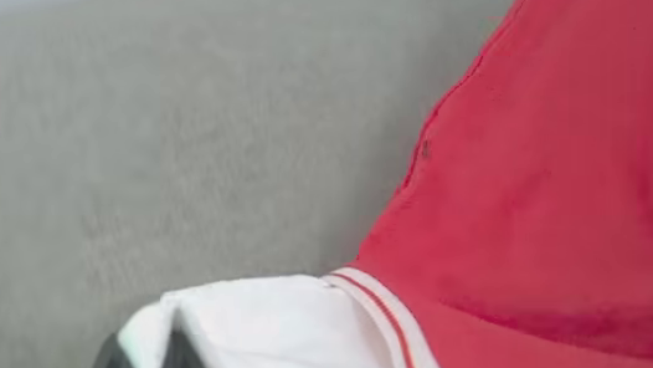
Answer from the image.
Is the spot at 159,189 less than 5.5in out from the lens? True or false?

false

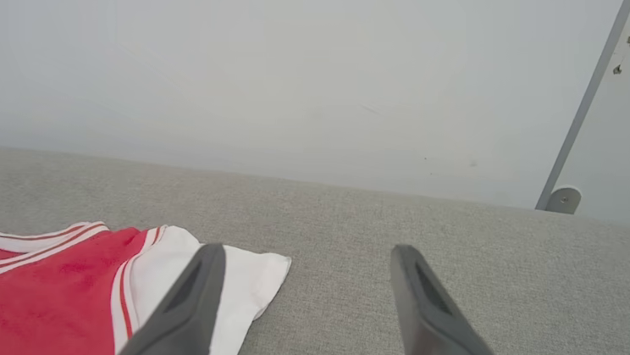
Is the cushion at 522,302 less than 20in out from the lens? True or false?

true

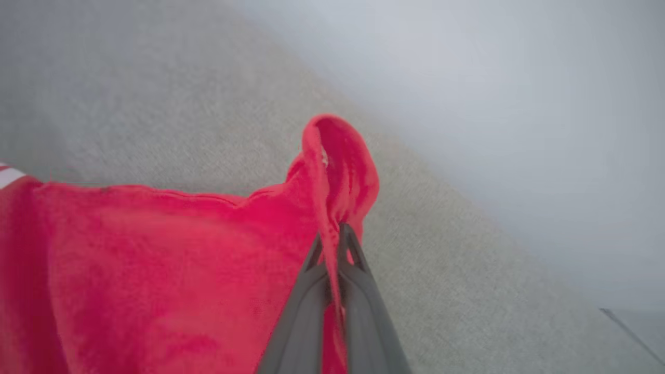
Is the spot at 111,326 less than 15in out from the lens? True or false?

true

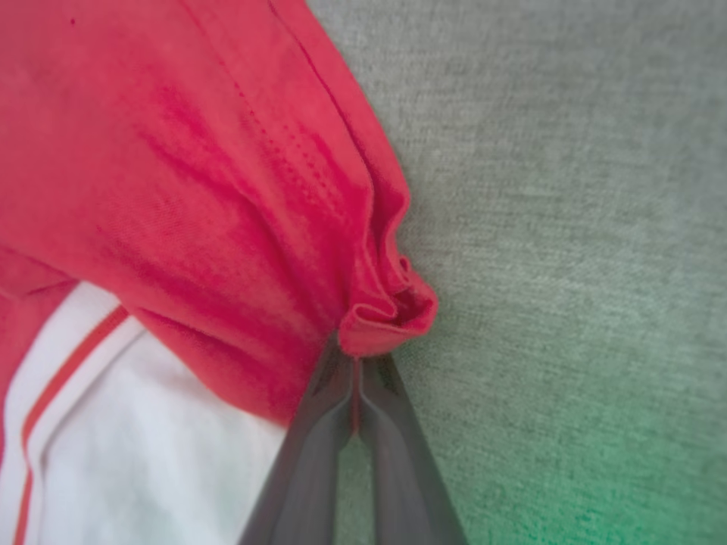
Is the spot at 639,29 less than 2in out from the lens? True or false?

false

